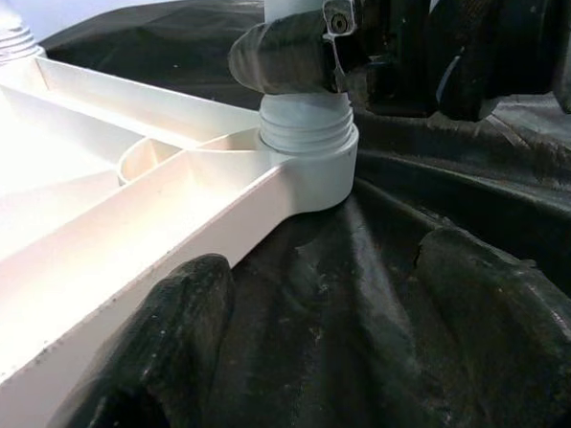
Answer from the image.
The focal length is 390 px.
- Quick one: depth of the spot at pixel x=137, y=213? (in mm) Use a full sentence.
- The spot at pixel x=137, y=213 sits 179 mm from the camera.
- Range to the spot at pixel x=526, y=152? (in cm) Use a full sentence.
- Looking through the camera, the spot at pixel x=526, y=152 is about 22.8 cm away.
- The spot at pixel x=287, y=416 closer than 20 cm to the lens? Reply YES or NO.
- YES.
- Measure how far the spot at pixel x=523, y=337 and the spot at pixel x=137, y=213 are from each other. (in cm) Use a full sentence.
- The real-world distance between the spot at pixel x=523, y=337 and the spot at pixel x=137, y=213 is approximately 15.9 cm.
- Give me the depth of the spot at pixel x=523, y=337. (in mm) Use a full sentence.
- The distance between the lens and the spot at pixel x=523, y=337 is 62 mm.
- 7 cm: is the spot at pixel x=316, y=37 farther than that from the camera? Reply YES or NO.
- YES.
